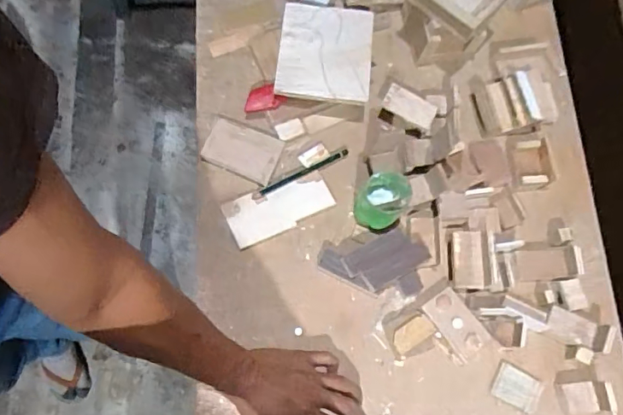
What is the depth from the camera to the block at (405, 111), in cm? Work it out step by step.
Edge pixels: (383, 97), (434, 122)
Physical size across the line of sight ≈ 7.6 cm
Size in pixels = √((434 − 383)² + (122 − 97)²) = 57 px
Focal length ≈ 480 px
Distance = focal length × physical size / size in pixels = 480 × 7.6 / 57 = 64.0 cm
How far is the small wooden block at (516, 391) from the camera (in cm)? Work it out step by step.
Edge pixels: (494, 377), (539, 400)
Physical size across the line of sight ≈ 6.1 cm
Size in pixels = √((539 − 494)² + (400 − 377)²) = 51 px
Distance = focal length × physical size / size in pixels = 480 × 6.1 / 51 = 57.4 cm
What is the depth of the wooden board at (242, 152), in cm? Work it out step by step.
Edge pixels: (207, 136), (276, 168)
Physical size across the line of sight ≈ 10.2 cm
Size in pixels = √((276 − 207)² + (168 − 136)²) = 76 px
Distance = focal length × physical size / size in pixels = 480 × 10.2 / 76 = 64.4 cm
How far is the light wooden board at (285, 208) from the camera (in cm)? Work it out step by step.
Edge pixels: (229, 229), (329, 188)
Physical size across the line of sight ≈ 14.4 cm
Size in pixels = √((329 − 229)² + (229 − 188)²) = 108 px
Distance = focal length × physical size / size in pixels = 480 × 14.4 / 108 = 64.0 cm
